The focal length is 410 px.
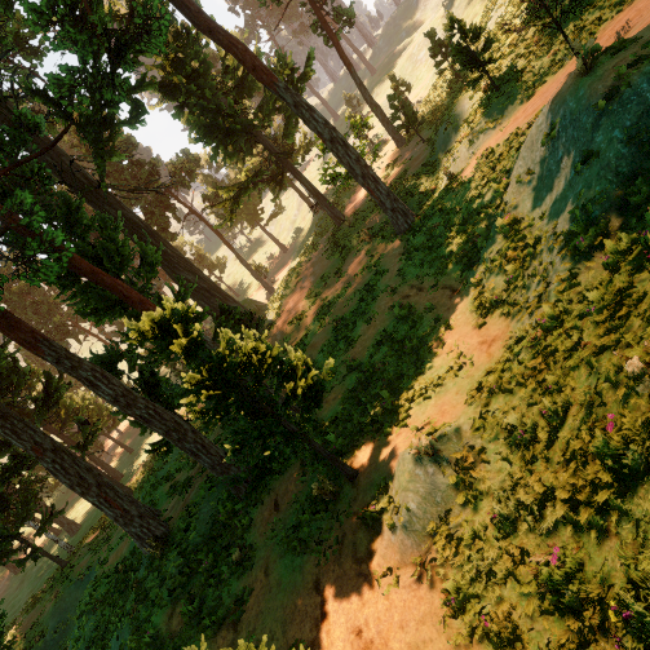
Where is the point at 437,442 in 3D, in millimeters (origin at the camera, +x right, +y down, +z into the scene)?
(2232, 2341, 7957)

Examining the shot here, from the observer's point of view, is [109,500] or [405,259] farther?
[405,259]

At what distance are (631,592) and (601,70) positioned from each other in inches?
385

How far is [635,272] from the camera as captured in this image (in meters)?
5.82

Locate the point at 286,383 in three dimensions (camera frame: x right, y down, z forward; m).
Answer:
(-0.87, 1.36, 9.44)

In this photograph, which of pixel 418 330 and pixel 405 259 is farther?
pixel 405 259

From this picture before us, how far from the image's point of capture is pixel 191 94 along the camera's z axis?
999 inches

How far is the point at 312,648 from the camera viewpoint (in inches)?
298

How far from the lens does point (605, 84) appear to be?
839 centimetres

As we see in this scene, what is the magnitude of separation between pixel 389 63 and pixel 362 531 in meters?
67.0

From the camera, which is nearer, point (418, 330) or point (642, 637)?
point (642, 637)

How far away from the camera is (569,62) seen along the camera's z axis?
15062 millimetres

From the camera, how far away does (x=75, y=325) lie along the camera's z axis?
49.3m

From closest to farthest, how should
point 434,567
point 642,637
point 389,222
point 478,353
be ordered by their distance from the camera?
1. point 642,637
2. point 434,567
3. point 478,353
4. point 389,222

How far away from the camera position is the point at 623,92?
312 inches

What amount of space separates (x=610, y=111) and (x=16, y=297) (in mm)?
53871

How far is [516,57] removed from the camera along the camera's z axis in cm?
1887

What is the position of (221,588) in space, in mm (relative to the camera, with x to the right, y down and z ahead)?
(-2771, 7112, 10796)

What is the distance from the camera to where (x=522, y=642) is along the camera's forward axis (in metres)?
5.15

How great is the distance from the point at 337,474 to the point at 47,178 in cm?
1393

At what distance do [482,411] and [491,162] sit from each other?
1066 centimetres

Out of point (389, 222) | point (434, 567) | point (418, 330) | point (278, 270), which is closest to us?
point (434, 567)

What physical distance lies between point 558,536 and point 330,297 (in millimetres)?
18226
